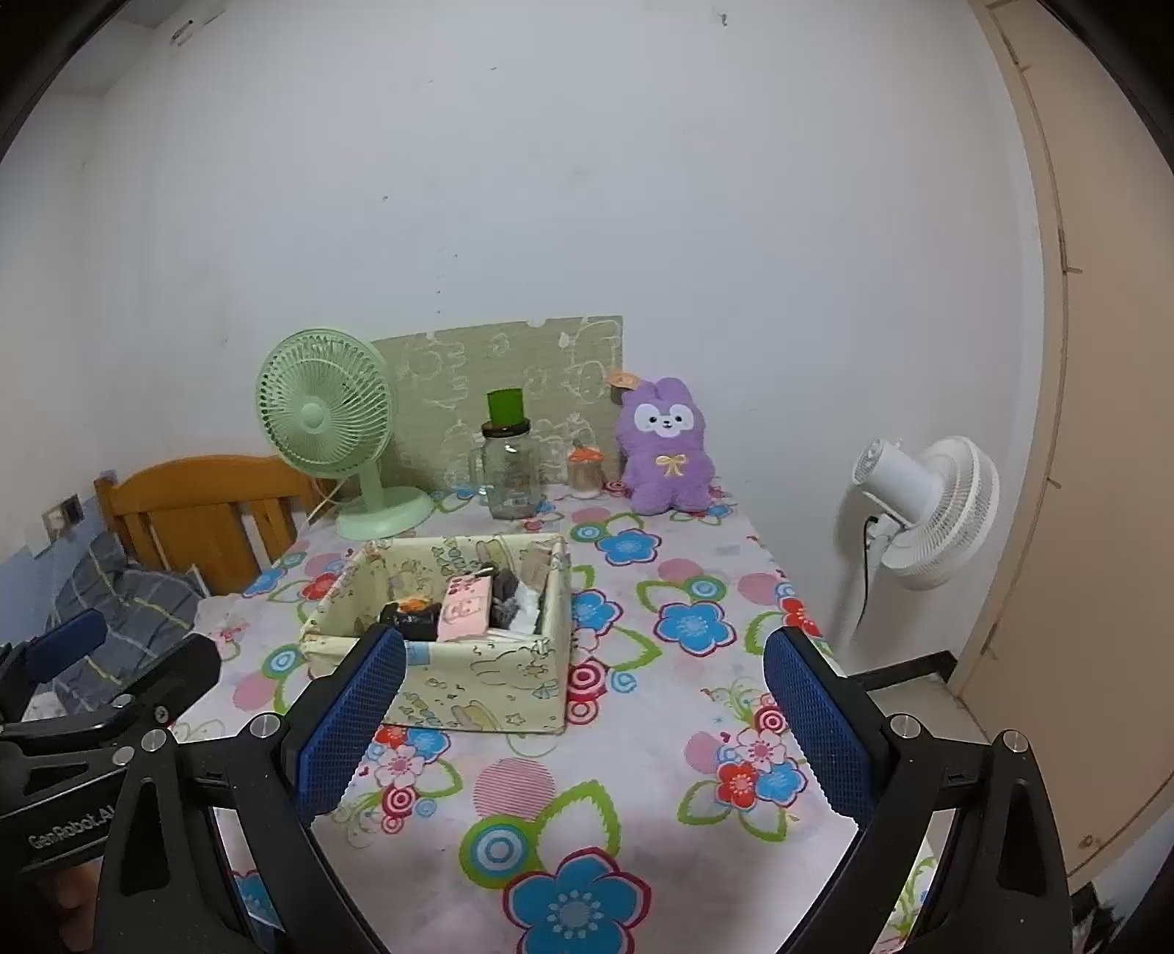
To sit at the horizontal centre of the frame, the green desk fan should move right.
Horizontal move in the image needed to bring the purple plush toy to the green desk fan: left.
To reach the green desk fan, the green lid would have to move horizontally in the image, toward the left.
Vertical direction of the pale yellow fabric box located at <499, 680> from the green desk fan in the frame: down
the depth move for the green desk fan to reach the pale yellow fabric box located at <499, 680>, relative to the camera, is closer
